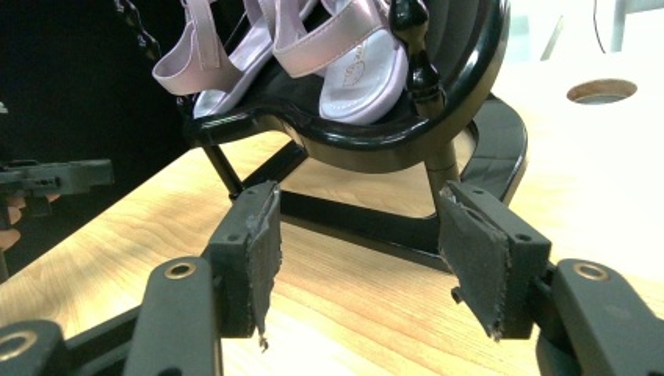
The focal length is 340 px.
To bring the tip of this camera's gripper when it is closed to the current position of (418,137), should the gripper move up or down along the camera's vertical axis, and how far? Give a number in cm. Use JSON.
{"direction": "up", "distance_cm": 3.0}

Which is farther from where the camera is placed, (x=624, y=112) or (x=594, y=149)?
(x=624, y=112)

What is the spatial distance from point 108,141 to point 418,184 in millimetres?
1104

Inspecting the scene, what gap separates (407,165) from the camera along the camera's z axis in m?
0.165

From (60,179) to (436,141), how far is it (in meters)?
0.294

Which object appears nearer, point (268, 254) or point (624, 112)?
point (268, 254)

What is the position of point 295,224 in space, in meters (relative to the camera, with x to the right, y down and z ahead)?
(-0.032, 0.034, 0.306)

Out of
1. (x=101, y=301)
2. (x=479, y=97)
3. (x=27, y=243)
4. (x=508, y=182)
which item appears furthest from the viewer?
(x=27, y=243)

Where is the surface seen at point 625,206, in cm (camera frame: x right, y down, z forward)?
(17.9, 1.1, 20.5)

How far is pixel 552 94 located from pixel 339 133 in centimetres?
26.6

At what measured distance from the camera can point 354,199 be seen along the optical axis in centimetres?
30.7

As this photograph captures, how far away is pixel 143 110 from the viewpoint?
1.123m

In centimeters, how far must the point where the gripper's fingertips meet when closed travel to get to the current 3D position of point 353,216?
15.9

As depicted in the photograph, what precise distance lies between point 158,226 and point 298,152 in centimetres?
18.8

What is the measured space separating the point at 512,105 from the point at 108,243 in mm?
483

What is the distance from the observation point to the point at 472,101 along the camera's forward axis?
156 millimetres

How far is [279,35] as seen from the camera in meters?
0.181

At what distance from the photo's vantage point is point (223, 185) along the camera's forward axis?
1.404 ft

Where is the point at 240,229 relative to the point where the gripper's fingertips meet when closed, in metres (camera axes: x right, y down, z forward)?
(-0.029, 0.003, -0.036)

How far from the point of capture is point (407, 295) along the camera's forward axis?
0.689 feet

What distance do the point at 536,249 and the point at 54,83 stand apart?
1.232m

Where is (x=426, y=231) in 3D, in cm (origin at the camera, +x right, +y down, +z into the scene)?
(6.5, 3.0, 23.0)

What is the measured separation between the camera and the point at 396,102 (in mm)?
174

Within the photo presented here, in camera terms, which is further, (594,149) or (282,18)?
(594,149)

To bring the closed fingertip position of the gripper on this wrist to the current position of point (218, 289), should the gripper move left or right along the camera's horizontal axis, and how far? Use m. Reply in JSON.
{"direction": "left", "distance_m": 0.032}

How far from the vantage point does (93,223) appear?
485 millimetres

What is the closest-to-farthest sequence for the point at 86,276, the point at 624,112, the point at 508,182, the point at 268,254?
the point at 268,254
the point at 508,182
the point at 624,112
the point at 86,276
